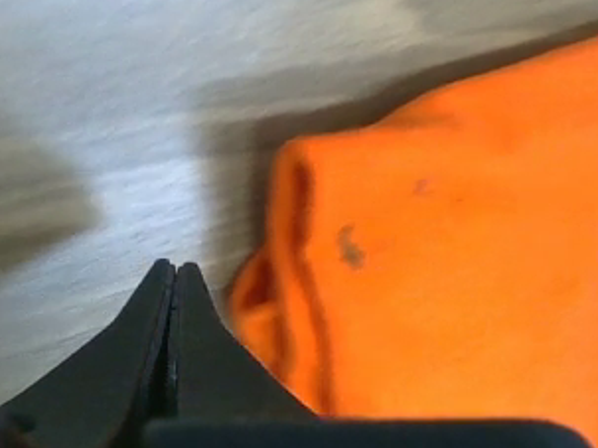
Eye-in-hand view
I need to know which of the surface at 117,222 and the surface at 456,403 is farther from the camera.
The surface at 456,403, I'd say.
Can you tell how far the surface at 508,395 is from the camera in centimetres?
I'd say 22.2 cm.
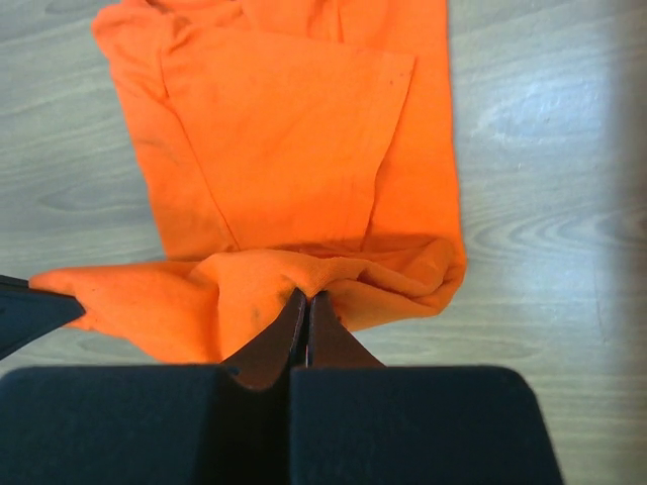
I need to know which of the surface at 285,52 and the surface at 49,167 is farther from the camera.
The surface at 49,167, I'd say.
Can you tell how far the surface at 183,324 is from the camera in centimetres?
I'd say 20.2 cm.
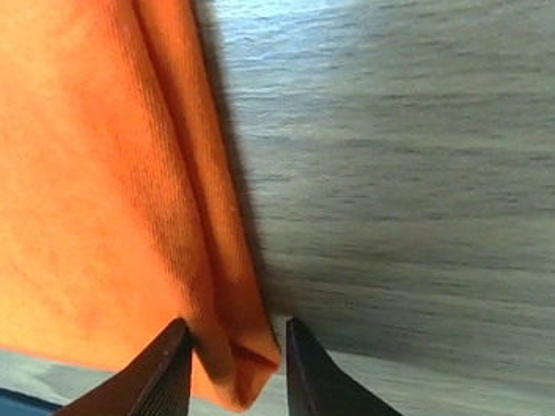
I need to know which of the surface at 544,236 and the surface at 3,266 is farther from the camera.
The surface at 3,266, I'd say.
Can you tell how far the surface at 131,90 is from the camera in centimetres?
I'd say 11.1 cm.
